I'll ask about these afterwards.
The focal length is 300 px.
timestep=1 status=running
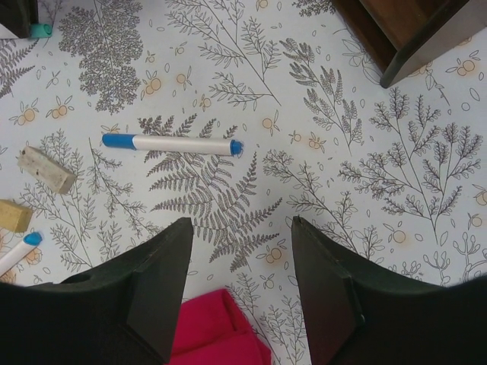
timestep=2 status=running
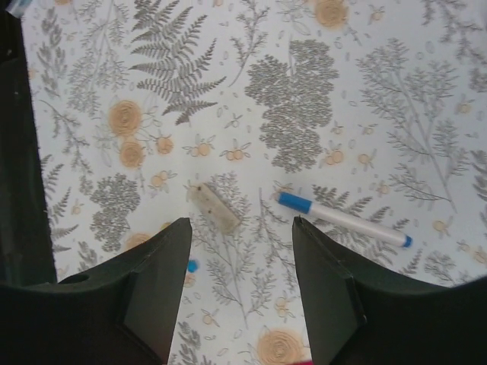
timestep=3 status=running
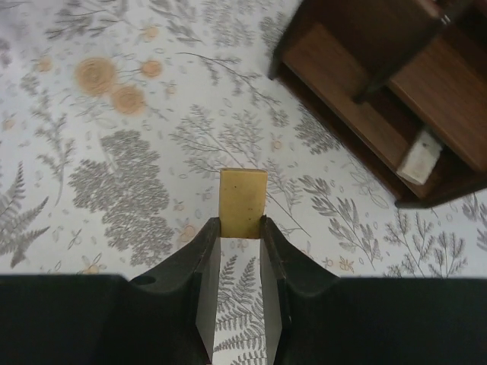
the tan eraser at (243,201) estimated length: 0.03 m.
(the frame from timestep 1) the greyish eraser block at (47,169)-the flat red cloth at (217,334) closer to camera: The flat red cloth.
